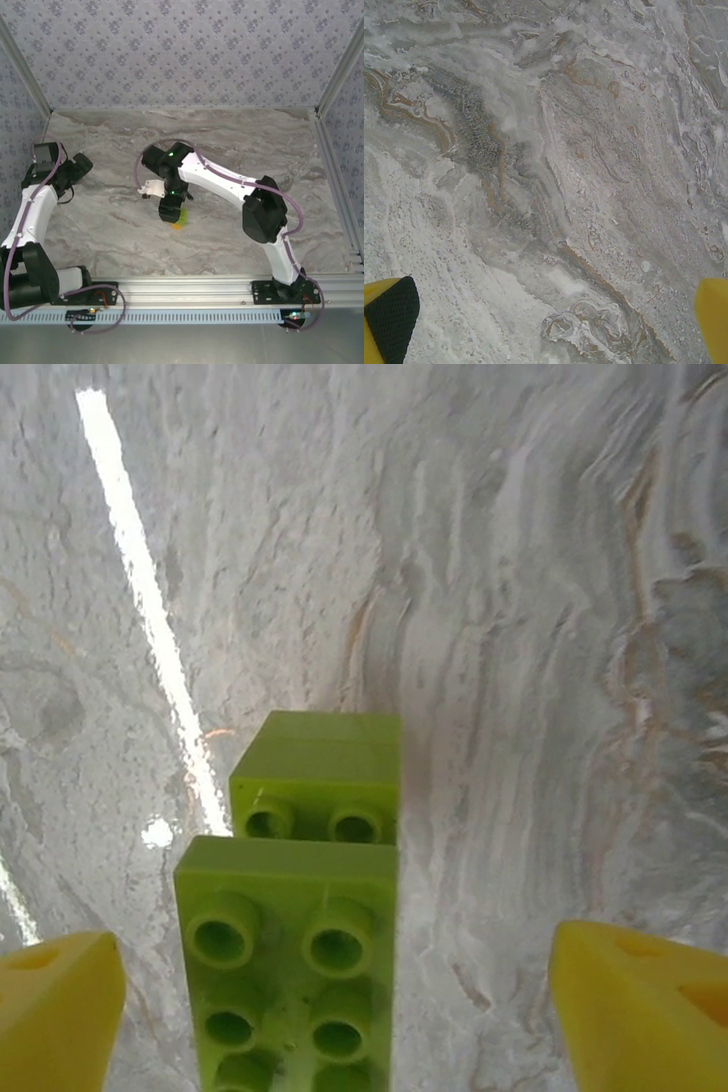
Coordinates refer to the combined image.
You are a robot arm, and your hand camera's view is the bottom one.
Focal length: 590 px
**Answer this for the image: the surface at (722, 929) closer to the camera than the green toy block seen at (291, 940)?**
nope

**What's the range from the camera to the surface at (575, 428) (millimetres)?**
152 mm

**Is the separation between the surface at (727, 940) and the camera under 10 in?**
yep

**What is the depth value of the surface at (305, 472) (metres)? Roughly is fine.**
0.16 m

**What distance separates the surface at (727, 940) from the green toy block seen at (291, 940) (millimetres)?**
183 mm

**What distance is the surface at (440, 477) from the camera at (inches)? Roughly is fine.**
6 in

